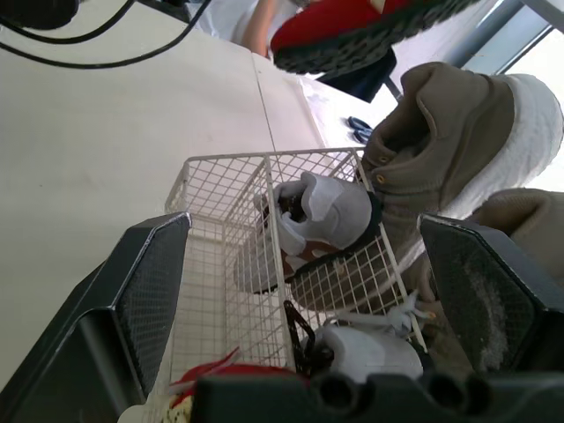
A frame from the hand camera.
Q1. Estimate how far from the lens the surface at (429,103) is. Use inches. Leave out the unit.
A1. 9.1

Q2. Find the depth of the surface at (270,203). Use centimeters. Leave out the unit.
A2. 28.0

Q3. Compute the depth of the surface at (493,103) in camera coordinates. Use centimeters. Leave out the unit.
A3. 23.1

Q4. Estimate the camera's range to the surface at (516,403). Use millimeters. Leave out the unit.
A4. 44

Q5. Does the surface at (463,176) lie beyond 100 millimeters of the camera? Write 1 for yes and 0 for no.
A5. 1

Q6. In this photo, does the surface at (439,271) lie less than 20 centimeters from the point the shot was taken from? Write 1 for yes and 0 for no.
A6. 1

